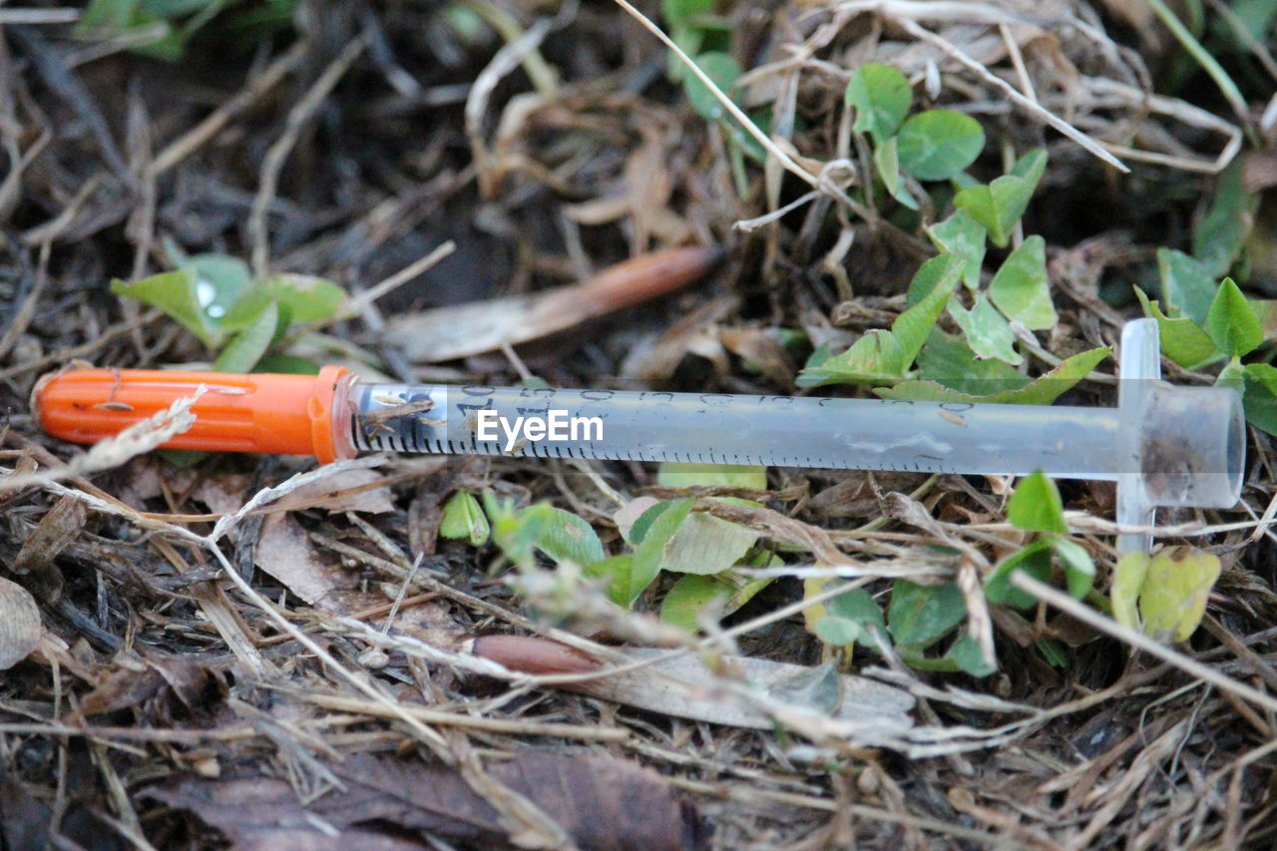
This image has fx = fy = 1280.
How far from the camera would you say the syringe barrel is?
Roughly 4.6 inches.
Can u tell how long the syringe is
Roughly 4.4 inches.
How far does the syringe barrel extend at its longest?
Roughly 2.8 inches.
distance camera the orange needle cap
Roughly 4.7 inches.
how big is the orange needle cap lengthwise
Roughly 1.2 inches.
